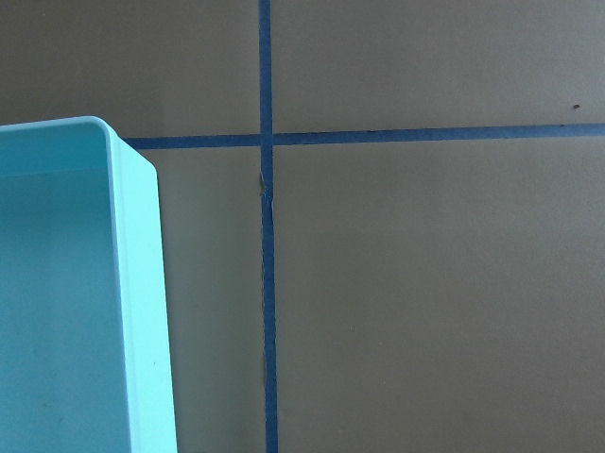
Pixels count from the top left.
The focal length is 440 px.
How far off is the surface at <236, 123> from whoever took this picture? The surface at <236, 123> lies at roughly 373 mm from the camera.
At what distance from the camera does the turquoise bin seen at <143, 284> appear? The camera depth at the turquoise bin seen at <143, 284> is 310 mm.
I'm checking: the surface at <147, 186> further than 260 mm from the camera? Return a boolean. True
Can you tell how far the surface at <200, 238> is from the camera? From the look of it, the surface at <200, 238> is 371 mm from the camera.
